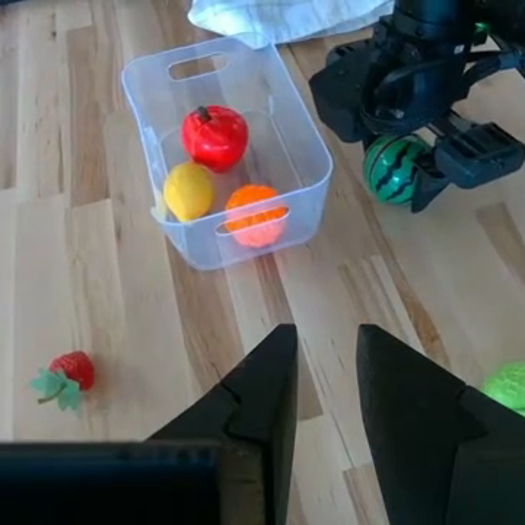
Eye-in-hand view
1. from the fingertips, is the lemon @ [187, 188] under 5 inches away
No.
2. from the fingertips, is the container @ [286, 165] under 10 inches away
No.
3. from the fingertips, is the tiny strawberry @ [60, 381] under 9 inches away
No.
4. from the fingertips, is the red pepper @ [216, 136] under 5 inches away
No.
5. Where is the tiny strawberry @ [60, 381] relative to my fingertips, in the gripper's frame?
Left by 6.9 inches / down by 5.2 inches / forward by 7.3 inches.
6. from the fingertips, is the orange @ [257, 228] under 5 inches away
No.
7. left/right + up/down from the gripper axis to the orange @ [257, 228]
Left by 1.5 inches / down by 1.6 inches.
